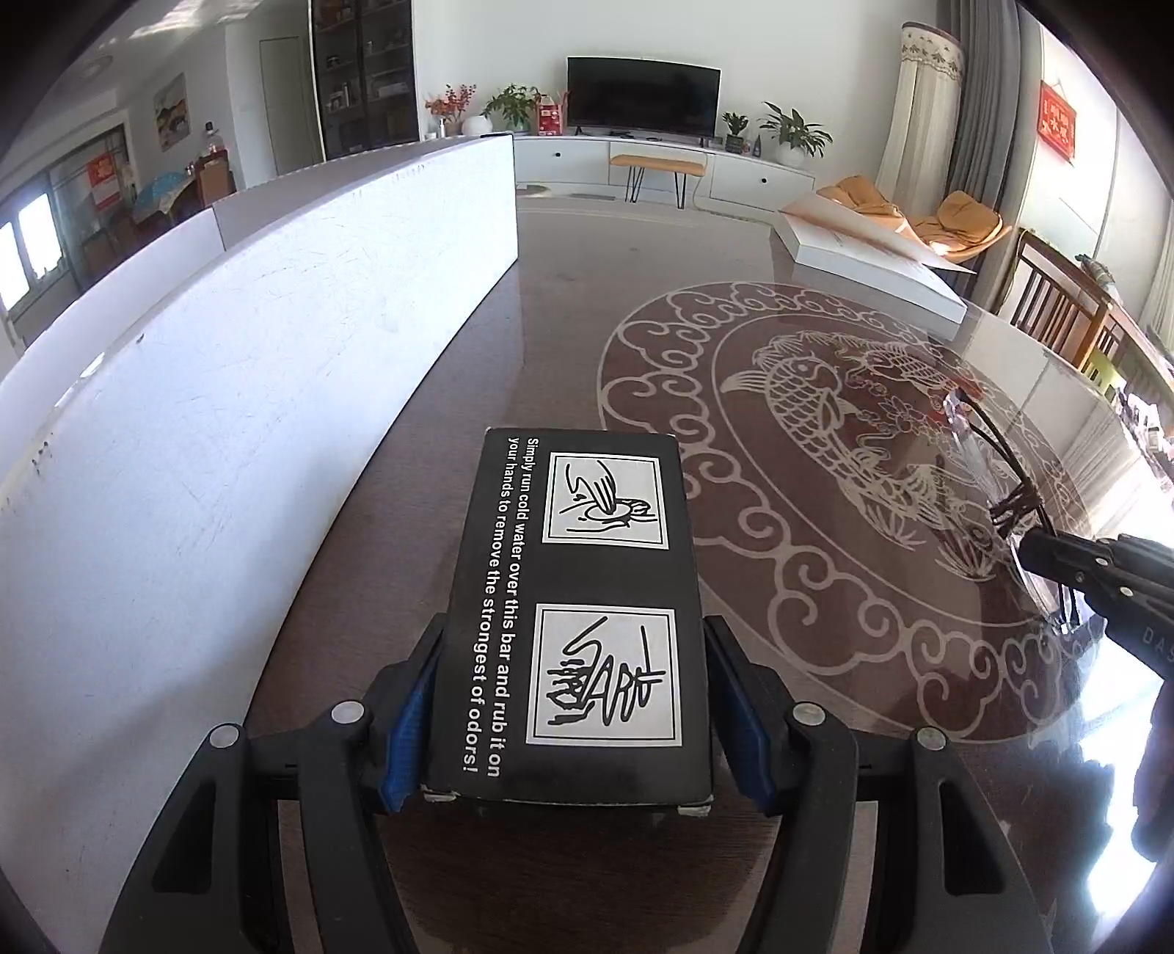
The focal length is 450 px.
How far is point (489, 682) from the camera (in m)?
0.087
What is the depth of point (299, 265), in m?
0.100
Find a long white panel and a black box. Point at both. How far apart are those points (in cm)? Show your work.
Long white panel: pixel (220, 382), depth ≈ 8.5 cm
Black box: pixel (582, 610), depth ≈ 9.7 cm
Offset across the image ≈ 10.6 cm
Depth offset = 9.7 - 8.5 = 1.2 cm
Straight-line distance = sqrt(offset across the image^2 + depth offset^2) = sqrt(10.6^2 + 1.2^2) = 10.7 cm
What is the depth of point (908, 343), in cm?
26.2
